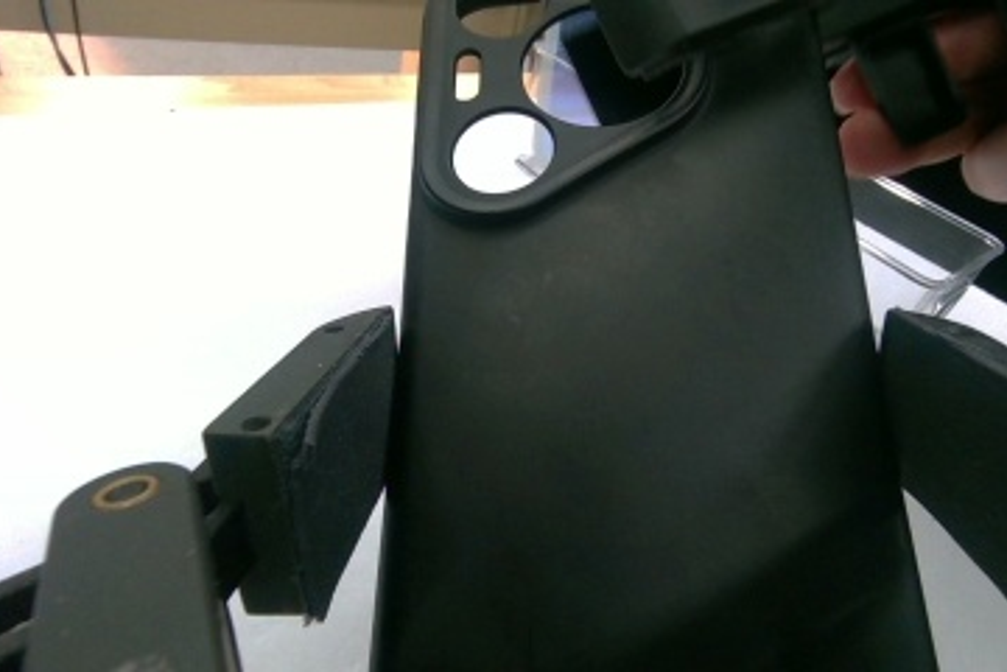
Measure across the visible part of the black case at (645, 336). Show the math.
Real size ~ 7.3 cm
Opposite edges: (404, 336), (871, 336)
Size in pixels = 871 - 404 = 467 px
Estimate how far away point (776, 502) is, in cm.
8.6
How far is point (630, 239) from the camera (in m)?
0.10
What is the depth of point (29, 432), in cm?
17.1
